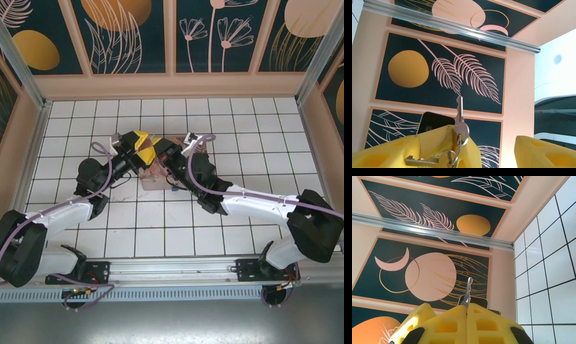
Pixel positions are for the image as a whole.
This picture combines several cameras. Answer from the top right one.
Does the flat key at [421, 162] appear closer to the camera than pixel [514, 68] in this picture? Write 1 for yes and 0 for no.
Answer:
1
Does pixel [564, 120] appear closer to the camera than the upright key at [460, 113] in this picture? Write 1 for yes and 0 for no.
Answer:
0
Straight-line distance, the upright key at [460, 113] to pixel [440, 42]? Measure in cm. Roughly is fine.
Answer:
roughly 76 cm
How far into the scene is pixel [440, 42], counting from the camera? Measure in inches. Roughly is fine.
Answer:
Somewhere near 32 in.
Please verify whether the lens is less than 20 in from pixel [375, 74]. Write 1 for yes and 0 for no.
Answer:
0
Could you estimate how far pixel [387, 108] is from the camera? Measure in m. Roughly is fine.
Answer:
About 0.70 m from the camera.
